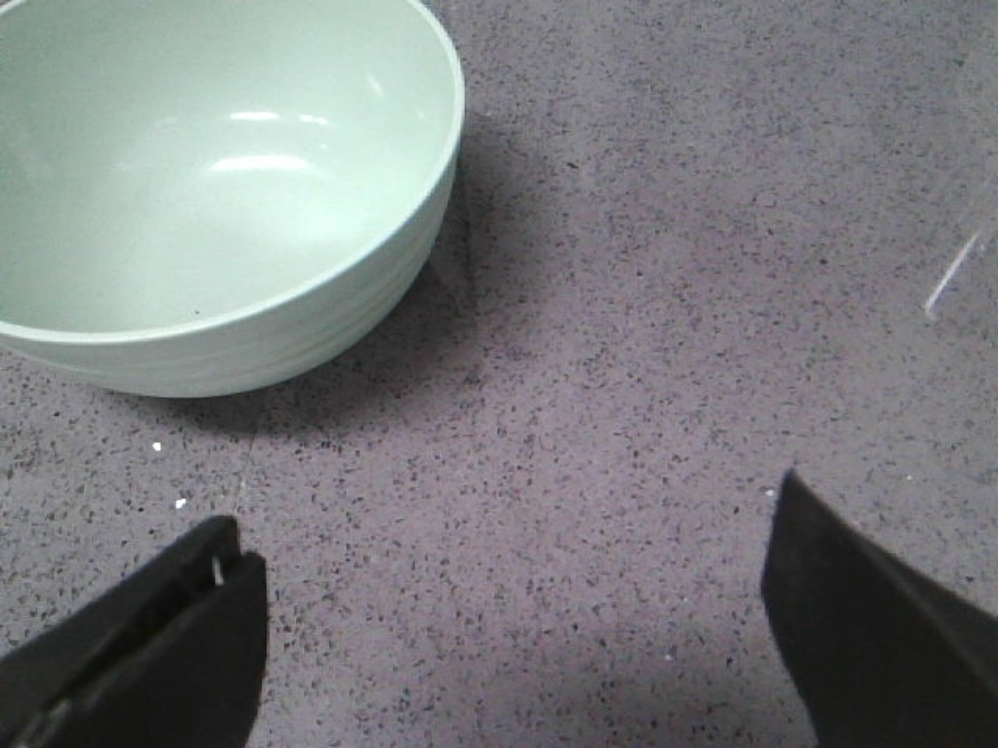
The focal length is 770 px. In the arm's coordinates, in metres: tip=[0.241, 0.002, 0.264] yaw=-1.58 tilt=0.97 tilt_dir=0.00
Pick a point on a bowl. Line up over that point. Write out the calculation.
Bowl: at (226, 170)
Where the gripper would land: (525, 736)
Gap right in the picture ≈ -0.127 m
Gap up in the picture ≈ 0.233 m
Picture right, in the arm's axes = (cos(yaw), sin(yaw)) = (cos(-1.58), sin(-1.58)) = (-0.009, -1.000)
Picture up, in the arm's axes = (-sin(yaw), cos(yaw)) = (1.000, -0.009)
Move = gap right × picture right + gap up × picture up = -0.127 × (-0.009, -1.000) + 0.233 × (1.000, -0.009) = (0.234, 0.125) m
Goal = tip + move = (0.241, 0.002) + (0.234, 0.125) = (0.475, 0.127) m
Distance to move = √(0.234² + 0.125²) = 0.265 m
Lined up before the move (within 0.02 m)? 0.265 ≥ 0.02, so no
